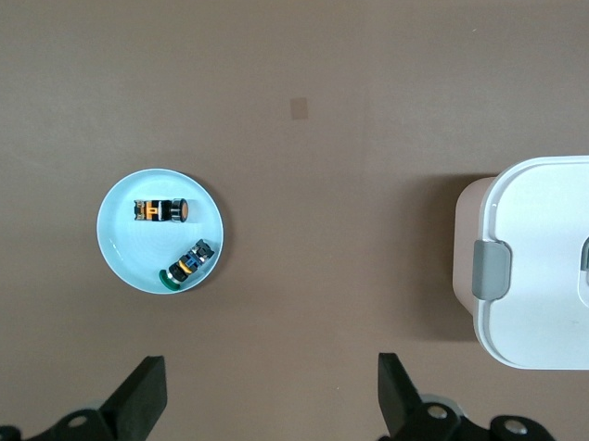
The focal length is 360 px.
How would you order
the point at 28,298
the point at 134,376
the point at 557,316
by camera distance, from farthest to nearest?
the point at 28,298
the point at 557,316
the point at 134,376

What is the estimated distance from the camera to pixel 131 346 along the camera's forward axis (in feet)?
1.849

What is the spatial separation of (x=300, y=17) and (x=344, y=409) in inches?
23.49

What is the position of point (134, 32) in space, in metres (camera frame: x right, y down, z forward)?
(-0.225, -0.264, 0.506)

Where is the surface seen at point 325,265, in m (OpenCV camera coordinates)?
(0.046, 0.068, 0.542)

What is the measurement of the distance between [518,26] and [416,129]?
0.194 meters

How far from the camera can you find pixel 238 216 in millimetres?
535

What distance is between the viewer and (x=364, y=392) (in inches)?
22.29

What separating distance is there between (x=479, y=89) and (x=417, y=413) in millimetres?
522

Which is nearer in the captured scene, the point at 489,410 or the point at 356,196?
the point at 356,196

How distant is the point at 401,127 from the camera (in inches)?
20.27

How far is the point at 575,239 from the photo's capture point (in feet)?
1.238

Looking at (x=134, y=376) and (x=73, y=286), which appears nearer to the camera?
(x=134, y=376)

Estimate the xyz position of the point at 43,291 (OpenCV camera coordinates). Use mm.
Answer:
(-391, 110, 555)

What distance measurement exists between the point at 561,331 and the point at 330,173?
0.337 metres

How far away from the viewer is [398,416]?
11.7 centimetres

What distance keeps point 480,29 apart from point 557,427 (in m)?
0.626

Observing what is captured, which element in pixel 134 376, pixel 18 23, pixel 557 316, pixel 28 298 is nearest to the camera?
pixel 134 376

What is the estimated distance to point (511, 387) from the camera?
0.561 meters

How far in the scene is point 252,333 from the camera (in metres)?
0.557

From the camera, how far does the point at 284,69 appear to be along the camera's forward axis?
20.00 inches

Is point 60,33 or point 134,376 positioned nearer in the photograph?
point 134,376

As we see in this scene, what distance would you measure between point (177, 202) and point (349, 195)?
246 mm
